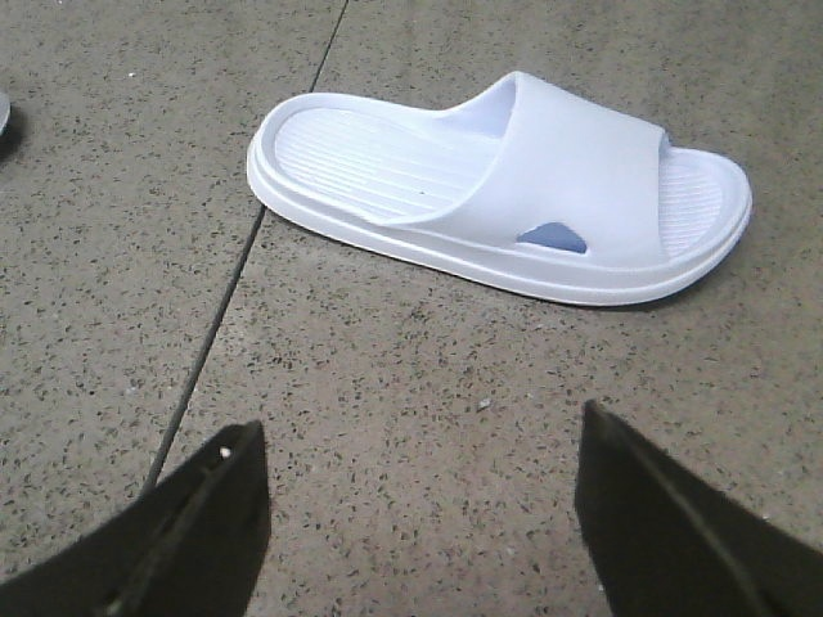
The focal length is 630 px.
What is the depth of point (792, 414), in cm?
26.1
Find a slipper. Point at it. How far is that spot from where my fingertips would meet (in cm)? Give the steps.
Where the fingertips would meet: at (423, 467), depth ≈ 11.7 cm
Slipper: at (527, 189), depth ≈ 27.2 cm
Forward = object depth − fingertip depth = 27.2 − 11.7 = 15.5 cm
Right of the fingertips ≈ 4.9 cm
Down from the fingertips ≈ -7.7 cm
Total distance = √(forward² + right² + down²) = √(15.5² + 4.9² + (-7.7)²) = 18.0 cm
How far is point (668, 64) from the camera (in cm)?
42.8
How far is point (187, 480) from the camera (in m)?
0.091
